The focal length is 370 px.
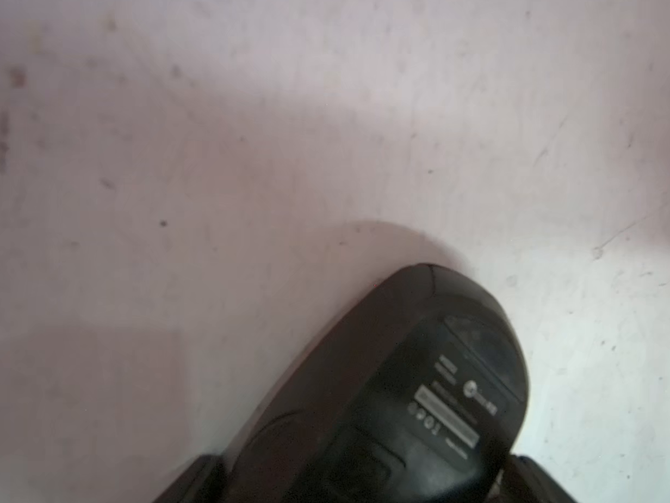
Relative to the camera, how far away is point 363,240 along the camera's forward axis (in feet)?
0.32

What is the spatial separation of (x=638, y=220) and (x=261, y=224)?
0.13 metres

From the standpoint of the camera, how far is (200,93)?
0.08 m

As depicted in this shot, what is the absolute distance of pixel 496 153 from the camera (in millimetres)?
102

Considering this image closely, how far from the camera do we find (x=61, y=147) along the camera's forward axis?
0.07m

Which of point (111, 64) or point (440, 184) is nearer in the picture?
point (111, 64)

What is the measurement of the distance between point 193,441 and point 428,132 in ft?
0.32

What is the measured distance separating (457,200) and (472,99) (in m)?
0.03

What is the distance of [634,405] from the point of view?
0.15m

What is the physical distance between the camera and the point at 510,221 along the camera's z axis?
0.356 feet

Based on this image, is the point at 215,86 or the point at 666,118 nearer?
the point at 215,86

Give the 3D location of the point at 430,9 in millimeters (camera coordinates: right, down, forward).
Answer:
(23, -54, 89)

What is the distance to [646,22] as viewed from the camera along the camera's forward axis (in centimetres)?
10.8

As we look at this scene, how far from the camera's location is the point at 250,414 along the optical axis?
3.84 inches

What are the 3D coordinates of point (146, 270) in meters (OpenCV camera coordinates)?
(-0.041, 0.004, 0.084)

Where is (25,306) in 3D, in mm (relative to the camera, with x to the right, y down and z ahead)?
(-63, 11, 78)

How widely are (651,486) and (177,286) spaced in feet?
0.78

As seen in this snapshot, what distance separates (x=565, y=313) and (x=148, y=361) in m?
0.13

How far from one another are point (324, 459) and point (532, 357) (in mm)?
86

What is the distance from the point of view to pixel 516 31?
9.6 centimetres
